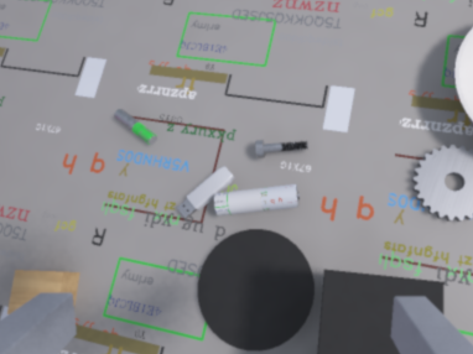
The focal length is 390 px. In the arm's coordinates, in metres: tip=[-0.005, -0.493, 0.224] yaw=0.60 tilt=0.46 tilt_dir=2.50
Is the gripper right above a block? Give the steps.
Block: at (41, 282)
Spot straight below the gripper: (294, 297)
Gap right in the image: about -0.197 m
Gap up in the image: about 0.009 m
Image right, in the arm's axes = (cos(yaw), sin(yaw)) = (cos(0.60), sin(0.60)) = (0.825, 0.565)
Image up, in the arm's axes = (-sin(yaw), cos(yaw)) = (-0.565, 0.825)
Move = gap right * image right + gap up * image up = -0.197 * (0.825, 0.565) + 0.009 * (-0.565, 0.825) = (-0.168, -0.104) m
Goal = tip + move = (-0.005, -0.493) + (-0.168, -0.104) = (-0.173, -0.597) m
Length of the move = sqrt((-0.168)^2 + (-0.104)^2) = 0.198 m
Lined up (within 0.02 m)? 0.198 >= 0.02, so no
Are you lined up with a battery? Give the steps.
Battery: at (256, 199)
Spot straight below the gripper: (294, 297)
Gap right in the image: about -0.027 m
Gap up in the image: about 0.073 m
Image right, in the arm's axes = (cos(yaw), sin(yaw)) = (cos(0.60), sin(0.60)) = (0.825, 0.565)
Image up, in the arm's axes = (-sin(yaw), cos(yaw)) = (-0.565, 0.825)
Move = gap right * image right + gap up * image up = -0.027 * (0.825, 0.565) + 0.073 * (-0.565, 0.825) = (-0.064, 0.045) m
Goal = tip + move = (-0.005, -0.493) + (-0.064, 0.045) = (-0.069, -0.448) m
Length of the move = sqrt((-0.064)^2 + 0.045^2) = 0.078 m
Lined up (within 0.02 m)? 0.078 >= 0.02, so no
